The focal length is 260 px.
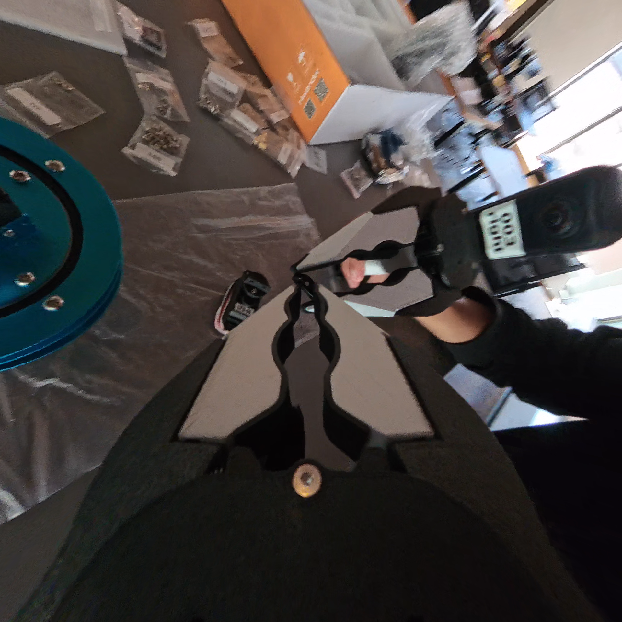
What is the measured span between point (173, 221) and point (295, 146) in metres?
0.192

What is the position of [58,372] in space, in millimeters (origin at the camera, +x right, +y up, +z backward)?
(-160, -39, -165)

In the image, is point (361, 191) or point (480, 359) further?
point (361, 191)

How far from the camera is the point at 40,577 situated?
14.2 centimetres

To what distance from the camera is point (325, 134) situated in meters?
0.347

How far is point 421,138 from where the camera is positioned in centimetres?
47.0

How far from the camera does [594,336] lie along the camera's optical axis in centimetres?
31.5

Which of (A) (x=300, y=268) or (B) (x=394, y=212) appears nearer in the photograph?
(A) (x=300, y=268)

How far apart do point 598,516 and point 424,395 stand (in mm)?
318

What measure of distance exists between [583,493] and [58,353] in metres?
0.458

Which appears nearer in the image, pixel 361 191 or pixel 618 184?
pixel 618 184

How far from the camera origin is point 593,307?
393.8 centimetres

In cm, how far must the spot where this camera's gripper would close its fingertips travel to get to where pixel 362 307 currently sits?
3.7

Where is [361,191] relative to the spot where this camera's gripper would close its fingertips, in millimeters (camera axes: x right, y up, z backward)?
(74, 163, -233)

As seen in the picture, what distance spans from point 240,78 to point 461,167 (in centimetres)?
409.6

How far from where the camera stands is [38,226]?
0.395 ft

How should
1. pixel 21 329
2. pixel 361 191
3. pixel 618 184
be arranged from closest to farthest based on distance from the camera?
pixel 21 329
pixel 618 184
pixel 361 191

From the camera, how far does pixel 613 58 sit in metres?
3.620

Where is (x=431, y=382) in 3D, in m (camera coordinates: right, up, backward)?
(0.036, -0.021, -0.078)

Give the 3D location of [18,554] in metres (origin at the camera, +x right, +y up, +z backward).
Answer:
(-0.157, -0.130, -0.140)

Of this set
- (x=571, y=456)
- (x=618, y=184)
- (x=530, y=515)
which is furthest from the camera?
(x=571, y=456)

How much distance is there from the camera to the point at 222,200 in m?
0.260

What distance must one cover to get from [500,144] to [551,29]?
7.574ft

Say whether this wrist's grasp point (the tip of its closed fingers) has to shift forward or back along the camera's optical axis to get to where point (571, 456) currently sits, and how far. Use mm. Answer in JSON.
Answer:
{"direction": "forward", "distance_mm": 129}

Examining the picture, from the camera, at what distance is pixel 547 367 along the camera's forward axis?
0.323m

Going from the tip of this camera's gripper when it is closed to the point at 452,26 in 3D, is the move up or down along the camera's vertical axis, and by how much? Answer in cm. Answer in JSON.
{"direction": "up", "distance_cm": 41.2}

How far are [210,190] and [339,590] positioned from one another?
285mm
